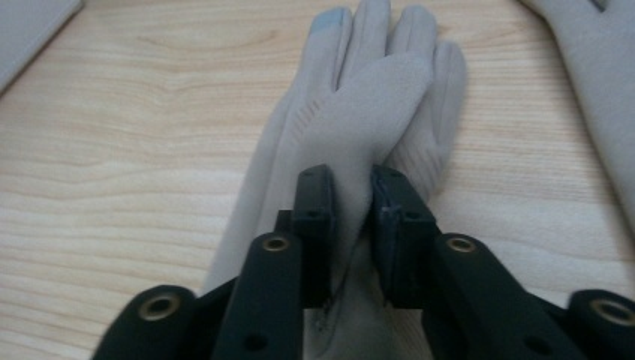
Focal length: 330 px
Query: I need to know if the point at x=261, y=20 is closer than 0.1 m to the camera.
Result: no
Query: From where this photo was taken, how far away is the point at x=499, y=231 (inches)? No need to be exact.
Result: Approximately 4 in.
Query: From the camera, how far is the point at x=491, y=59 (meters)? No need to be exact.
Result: 0.15 m.
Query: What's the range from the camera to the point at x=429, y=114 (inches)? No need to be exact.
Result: The depth is 4 in.
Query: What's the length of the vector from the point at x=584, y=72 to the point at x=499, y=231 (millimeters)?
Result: About 72 mm, straight-line.
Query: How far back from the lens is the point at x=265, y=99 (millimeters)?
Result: 162 mm.
